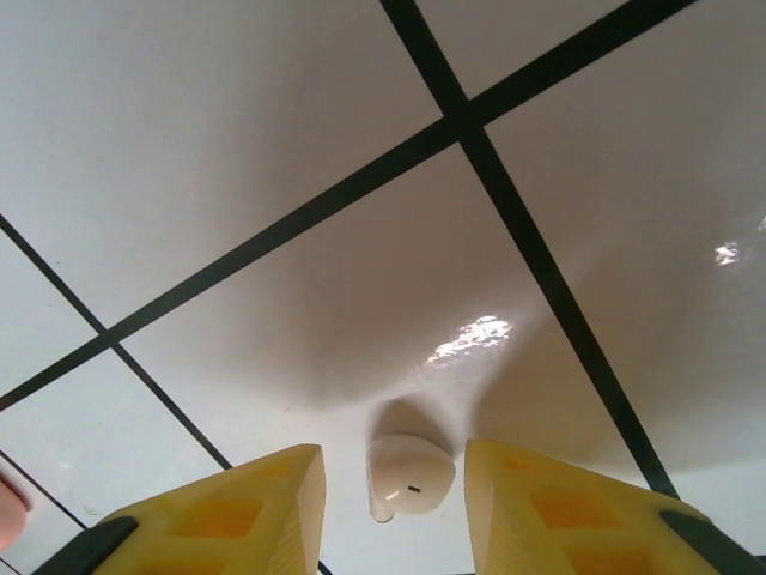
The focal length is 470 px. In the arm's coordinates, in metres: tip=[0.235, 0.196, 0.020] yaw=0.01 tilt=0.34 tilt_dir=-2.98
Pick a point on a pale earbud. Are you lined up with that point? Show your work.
Pale earbud: pixel (411, 472)
Going straight down, the gripper lands at: (395, 462)
Gap right in the image ~ 0.004 m
Gap up in the image ~ -0.001 m
Image right, in the arm's axes = (cos(yaw), sin(yaw)) = (cos(0.01), sin(0.01)) = (1.000, 0.010)
Image up, in the arm's axes = (-sin(yaw), cos(yaw)) = (-0.010, 1.000)
Move = gap right * image right + gap up * image up = 0.004 * (1.000, 0.010) + (-0.001) * (-0.010, 1.000) = (0.004, -0.001) m
Goal = tip + move = (0.235, 0.196) + (0.004, -0.001) = (0.239, 0.195) m
Distance to move = sqrt(0.004**2 + (-0.001)**2) = 0.004 m
Lined up (within 0.02 m)? 0.004 < 0.02, so yes
